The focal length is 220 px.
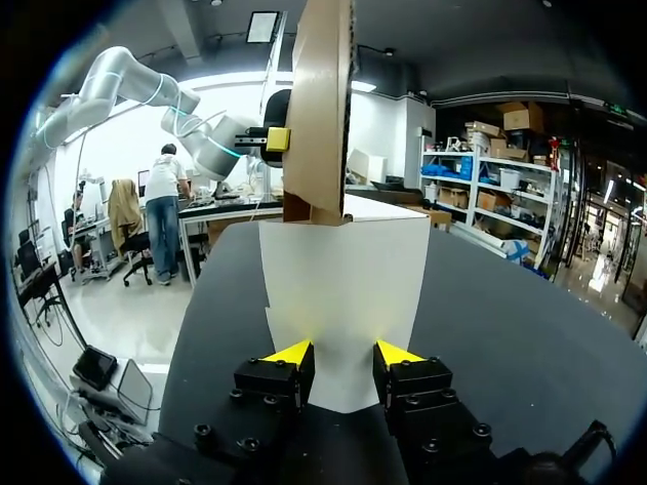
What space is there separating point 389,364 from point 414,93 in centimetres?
424.3

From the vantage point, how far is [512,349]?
15.3 cm

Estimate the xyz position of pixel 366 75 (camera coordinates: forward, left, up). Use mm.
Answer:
(2664, -615, 2720)

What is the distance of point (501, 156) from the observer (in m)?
1.793

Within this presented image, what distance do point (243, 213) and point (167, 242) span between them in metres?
1.135

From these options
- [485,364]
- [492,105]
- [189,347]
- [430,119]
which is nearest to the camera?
[485,364]

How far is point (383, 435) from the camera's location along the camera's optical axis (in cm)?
10.0

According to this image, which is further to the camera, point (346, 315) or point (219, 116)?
point (219, 116)

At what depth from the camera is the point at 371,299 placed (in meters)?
0.091

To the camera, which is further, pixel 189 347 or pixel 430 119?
pixel 430 119

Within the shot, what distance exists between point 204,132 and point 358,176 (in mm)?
3170

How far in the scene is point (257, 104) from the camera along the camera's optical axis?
2634 millimetres

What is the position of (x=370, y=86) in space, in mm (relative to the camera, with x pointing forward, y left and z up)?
(2664, -666, 2448)

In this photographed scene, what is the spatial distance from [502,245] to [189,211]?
2.810 meters

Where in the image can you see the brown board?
(317, 109)

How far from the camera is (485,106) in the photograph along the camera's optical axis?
7.336ft

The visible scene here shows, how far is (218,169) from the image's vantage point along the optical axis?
433mm

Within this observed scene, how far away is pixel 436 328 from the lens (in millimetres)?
211
